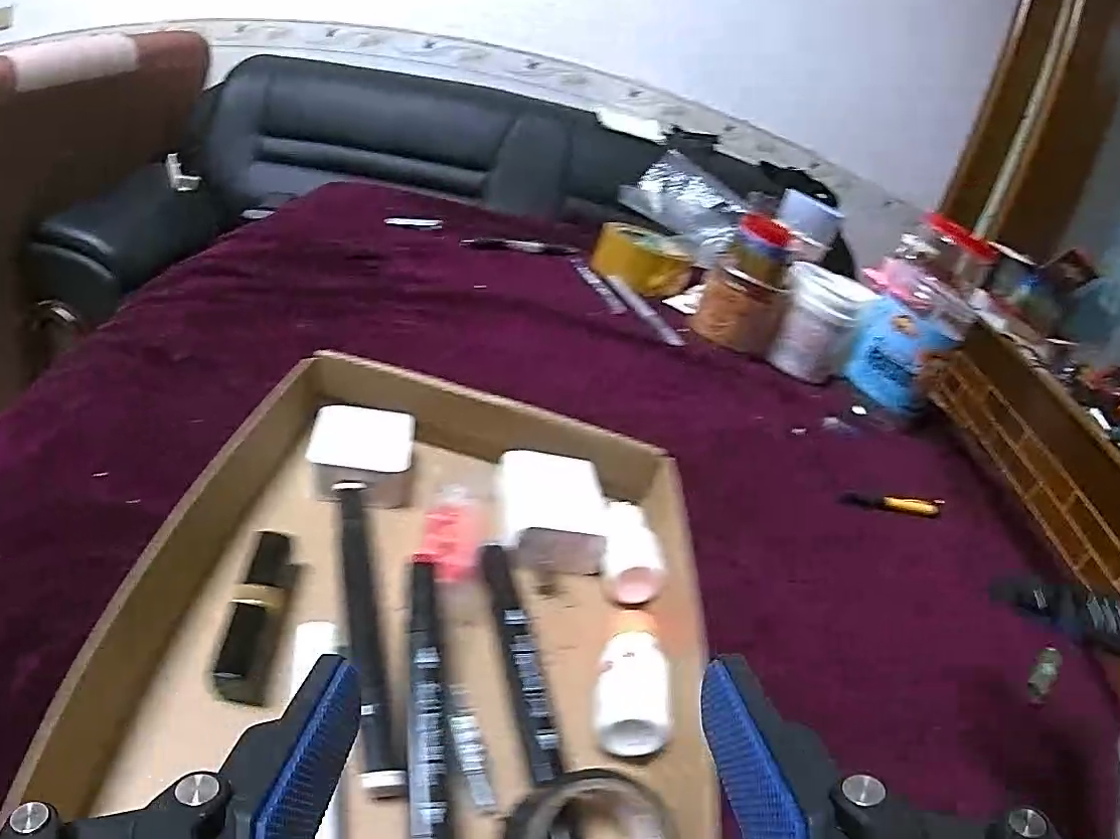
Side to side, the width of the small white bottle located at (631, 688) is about 28 millimeters.
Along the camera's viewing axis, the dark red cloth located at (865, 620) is 330 millimeters out.
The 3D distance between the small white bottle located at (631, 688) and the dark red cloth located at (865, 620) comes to 200 millimeters.
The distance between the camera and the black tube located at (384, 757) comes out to 185 millimeters.
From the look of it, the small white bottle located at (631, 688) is 219 millimeters from the camera.
